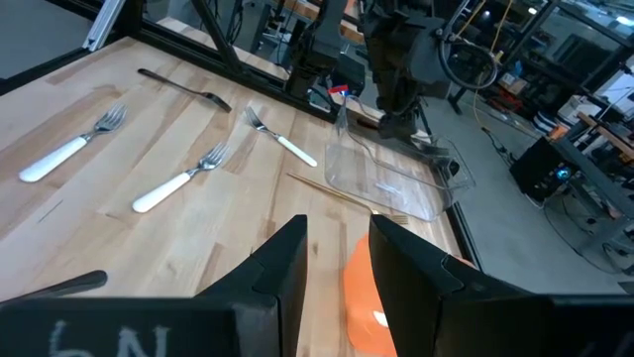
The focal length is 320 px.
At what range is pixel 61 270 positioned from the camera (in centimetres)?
29.5

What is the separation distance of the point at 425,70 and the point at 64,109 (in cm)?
48.8

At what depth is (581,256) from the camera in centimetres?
280.3

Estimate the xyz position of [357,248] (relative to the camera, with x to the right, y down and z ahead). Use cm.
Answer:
(5.2, 9.3, 41.4)

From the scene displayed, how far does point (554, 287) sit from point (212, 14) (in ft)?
8.96

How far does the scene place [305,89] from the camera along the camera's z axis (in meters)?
0.72

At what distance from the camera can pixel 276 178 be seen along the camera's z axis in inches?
20.41

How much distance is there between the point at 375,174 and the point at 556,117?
16.057 ft

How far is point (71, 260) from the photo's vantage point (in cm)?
30.5

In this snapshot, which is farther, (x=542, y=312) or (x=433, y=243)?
(x=433, y=243)

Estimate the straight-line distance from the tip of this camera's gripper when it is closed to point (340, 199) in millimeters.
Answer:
438

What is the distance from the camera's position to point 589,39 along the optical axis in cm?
393.7

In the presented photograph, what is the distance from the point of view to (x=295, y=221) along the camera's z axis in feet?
0.32

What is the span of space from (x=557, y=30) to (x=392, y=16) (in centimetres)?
493.3

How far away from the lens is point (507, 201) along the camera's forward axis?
303.5 centimetres

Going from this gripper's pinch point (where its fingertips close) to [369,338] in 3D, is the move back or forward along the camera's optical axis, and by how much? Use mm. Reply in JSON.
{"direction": "forward", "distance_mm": 236}

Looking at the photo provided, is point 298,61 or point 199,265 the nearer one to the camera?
point 199,265

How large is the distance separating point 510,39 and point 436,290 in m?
4.95

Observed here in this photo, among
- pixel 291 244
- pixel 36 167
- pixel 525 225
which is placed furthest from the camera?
pixel 525 225

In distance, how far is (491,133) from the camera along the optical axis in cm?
427.4

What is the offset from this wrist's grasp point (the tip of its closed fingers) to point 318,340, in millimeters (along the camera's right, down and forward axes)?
(-9, 160, 239)

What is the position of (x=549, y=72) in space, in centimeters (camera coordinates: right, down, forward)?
(306.9, -136.1, 419.6)

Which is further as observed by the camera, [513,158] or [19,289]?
[513,158]

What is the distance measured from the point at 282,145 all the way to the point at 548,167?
353.6cm

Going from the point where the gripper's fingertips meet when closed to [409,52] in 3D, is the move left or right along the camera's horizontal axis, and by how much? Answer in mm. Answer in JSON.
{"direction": "right", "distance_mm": 103}

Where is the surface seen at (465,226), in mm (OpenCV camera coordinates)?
(286, 97, 618)

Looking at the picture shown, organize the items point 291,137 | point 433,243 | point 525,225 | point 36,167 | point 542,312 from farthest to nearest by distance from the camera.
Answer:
point 525,225, point 291,137, point 433,243, point 36,167, point 542,312
